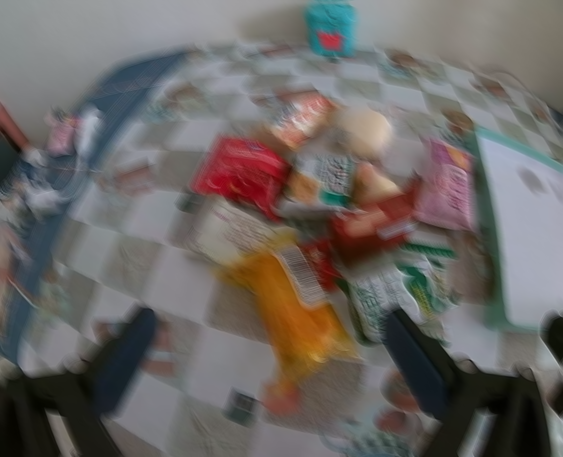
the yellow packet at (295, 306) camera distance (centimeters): 15.7
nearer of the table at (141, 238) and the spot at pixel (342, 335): spot at pixel (342, 335)
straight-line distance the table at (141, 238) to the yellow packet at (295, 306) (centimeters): 18.2
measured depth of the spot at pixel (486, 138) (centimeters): 24.5
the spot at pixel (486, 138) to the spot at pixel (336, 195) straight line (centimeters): 23.7
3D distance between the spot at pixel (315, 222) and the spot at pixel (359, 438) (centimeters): 18.8
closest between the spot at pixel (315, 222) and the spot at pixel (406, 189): spot at pixel (406, 189)
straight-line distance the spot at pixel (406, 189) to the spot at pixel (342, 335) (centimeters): 12.0
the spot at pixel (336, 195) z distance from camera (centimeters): 21.2
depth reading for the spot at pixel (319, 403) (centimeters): 16.3
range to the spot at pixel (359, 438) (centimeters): 14.4
